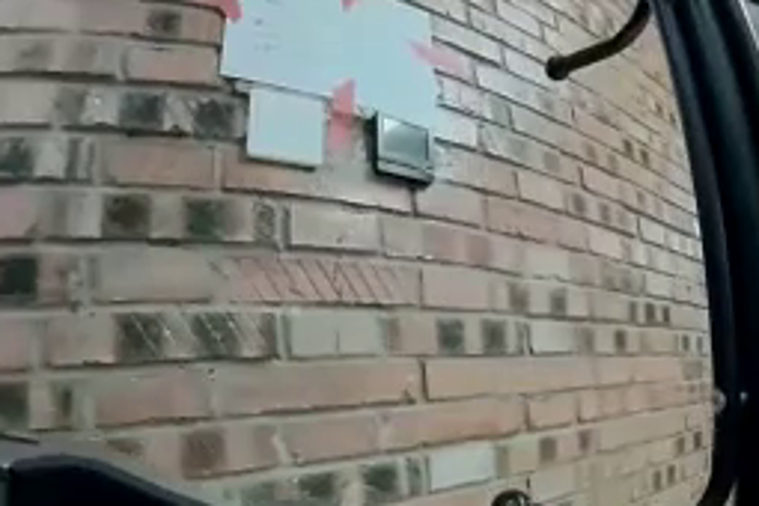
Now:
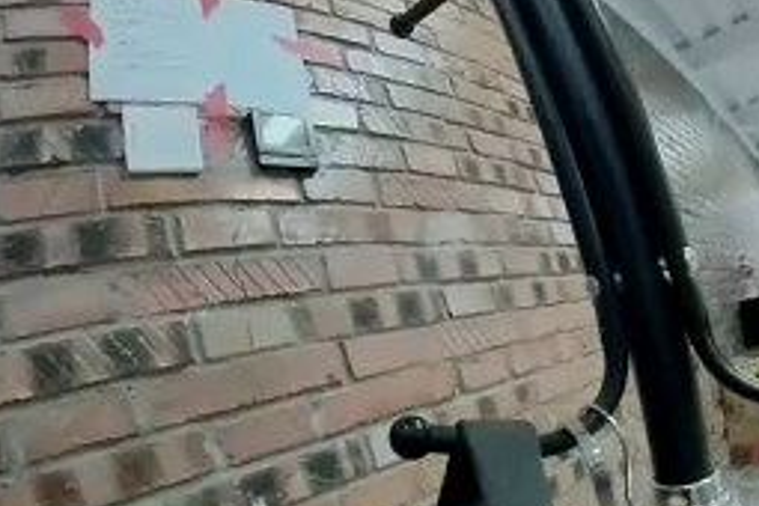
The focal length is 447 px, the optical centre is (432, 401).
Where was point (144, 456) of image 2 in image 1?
[212, 440]
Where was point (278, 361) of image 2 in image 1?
[359, 369]
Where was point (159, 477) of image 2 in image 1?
[223, 463]
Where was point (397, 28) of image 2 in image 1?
[554, 66]
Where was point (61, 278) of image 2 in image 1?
[163, 249]
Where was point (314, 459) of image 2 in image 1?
[373, 471]
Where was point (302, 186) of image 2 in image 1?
[413, 197]
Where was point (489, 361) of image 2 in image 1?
[559, 402]
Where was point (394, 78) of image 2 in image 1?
[518, 100]
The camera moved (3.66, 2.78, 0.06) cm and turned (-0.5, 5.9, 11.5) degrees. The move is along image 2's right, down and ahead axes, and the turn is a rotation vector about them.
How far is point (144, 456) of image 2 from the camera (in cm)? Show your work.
Same point in image 1: (212, 440)
Lens distortion: too large to triangulate
Depth ≈ 40.8 cm
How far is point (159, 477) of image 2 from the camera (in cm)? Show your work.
Same point in image 1: (223, 463)
Lens distortion: too large to triangulate
Depth ≈ 41.5 cm
